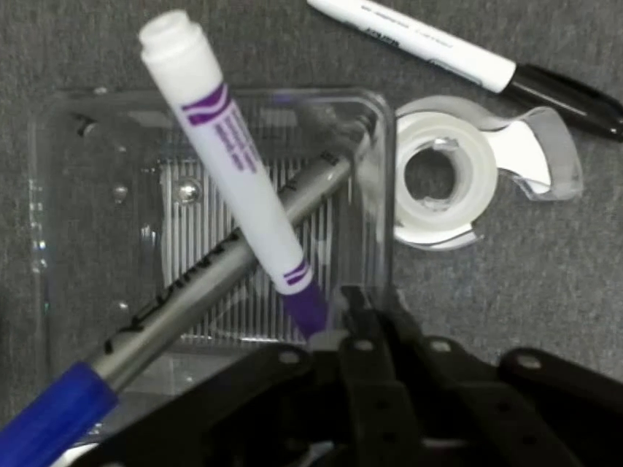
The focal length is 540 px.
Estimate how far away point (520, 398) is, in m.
0.101
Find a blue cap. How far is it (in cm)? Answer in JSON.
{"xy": [78, 400], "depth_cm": 15.5}
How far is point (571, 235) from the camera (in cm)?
22.6
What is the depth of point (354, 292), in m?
0.163
